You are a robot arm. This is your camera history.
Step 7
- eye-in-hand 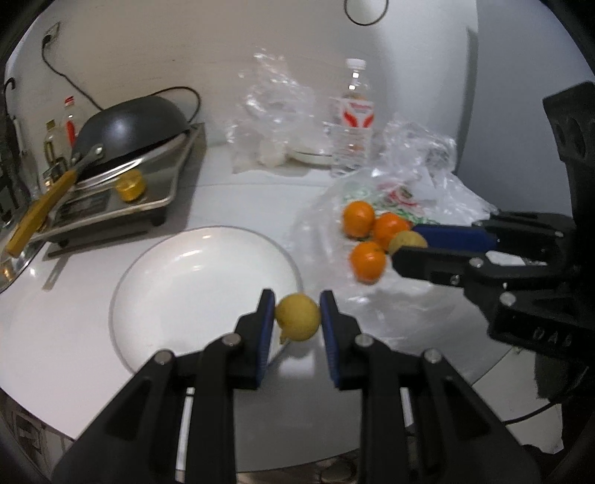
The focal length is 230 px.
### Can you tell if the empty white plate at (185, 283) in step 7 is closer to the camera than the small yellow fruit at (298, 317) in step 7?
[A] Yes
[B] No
B

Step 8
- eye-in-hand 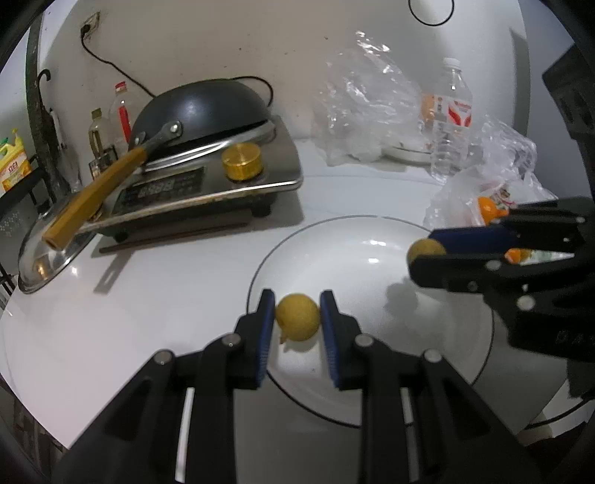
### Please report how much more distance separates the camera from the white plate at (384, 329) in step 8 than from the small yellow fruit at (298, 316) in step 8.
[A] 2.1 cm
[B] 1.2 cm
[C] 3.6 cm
C

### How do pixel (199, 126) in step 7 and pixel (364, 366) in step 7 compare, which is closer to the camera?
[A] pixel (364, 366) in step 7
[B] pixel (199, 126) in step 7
A

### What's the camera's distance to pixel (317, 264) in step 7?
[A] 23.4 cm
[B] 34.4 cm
A

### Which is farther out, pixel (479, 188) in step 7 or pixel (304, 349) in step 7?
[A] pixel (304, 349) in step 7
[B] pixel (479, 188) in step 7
B

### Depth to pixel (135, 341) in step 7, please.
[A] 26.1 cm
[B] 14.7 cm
B

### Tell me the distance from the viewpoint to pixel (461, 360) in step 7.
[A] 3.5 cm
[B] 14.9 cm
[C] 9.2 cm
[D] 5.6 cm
B

